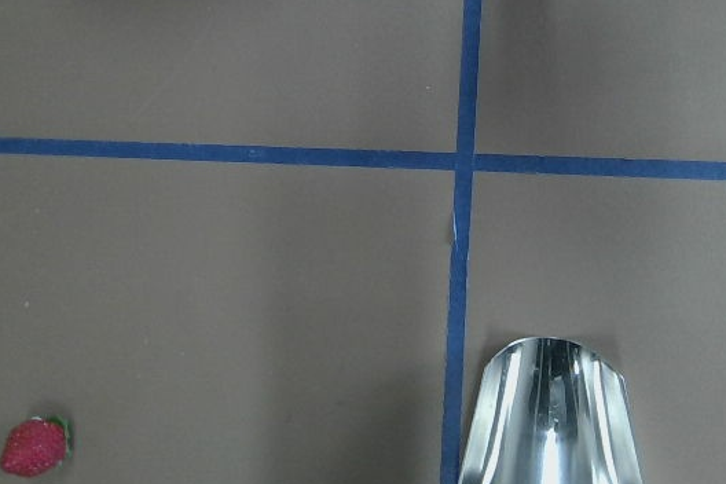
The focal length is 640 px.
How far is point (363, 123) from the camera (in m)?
0.36
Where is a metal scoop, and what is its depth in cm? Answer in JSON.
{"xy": [550, 465], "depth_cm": 32.4}
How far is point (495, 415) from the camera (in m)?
0.33
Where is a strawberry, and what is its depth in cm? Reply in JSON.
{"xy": [37, 444], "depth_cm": 35.3}
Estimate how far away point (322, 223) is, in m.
0.36
